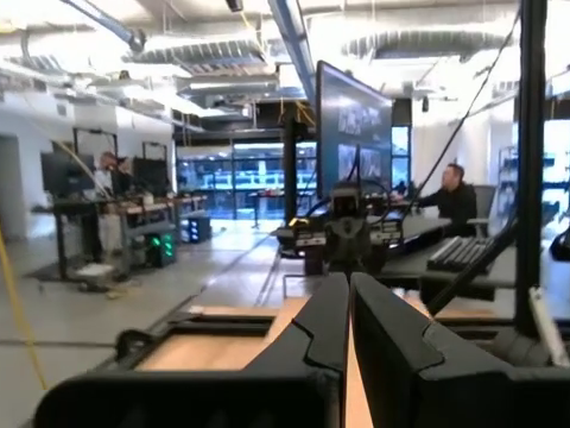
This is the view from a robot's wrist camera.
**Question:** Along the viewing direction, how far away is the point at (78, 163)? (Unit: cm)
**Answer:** 429 cm

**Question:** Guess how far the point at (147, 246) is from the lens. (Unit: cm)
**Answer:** 504 cm

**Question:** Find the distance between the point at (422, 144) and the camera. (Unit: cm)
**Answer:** 541 cm

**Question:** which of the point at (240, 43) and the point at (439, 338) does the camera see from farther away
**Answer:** the point at (240, 43)

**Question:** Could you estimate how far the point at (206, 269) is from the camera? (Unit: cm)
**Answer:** 471 cm

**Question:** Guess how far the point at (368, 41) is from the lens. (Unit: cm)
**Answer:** 429 cm

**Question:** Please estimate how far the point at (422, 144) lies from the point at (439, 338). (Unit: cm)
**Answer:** 578 cm

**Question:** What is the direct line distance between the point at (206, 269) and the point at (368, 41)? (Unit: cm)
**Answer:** 326 cm

